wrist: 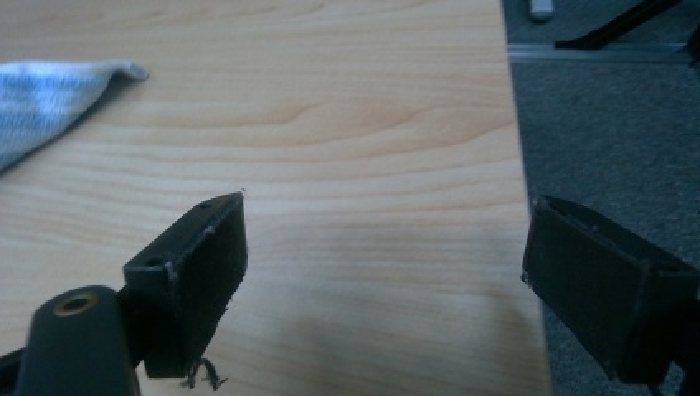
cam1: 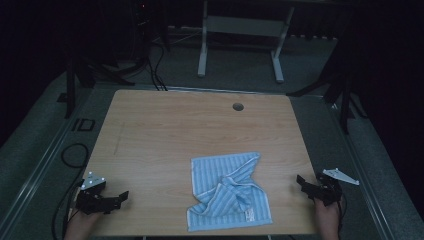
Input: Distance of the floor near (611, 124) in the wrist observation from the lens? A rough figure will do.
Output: 0.94 m
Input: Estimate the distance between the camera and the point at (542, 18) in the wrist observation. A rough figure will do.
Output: 1.26 m
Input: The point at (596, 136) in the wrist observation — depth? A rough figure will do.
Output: 0.92 m
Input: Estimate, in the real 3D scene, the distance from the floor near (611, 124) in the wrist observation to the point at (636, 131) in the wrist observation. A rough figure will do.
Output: 0.06 m
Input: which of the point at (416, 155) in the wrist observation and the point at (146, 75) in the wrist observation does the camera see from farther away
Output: The point at (146, 75) in the wrist observation
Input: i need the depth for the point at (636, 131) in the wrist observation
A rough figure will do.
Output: 0.92 m
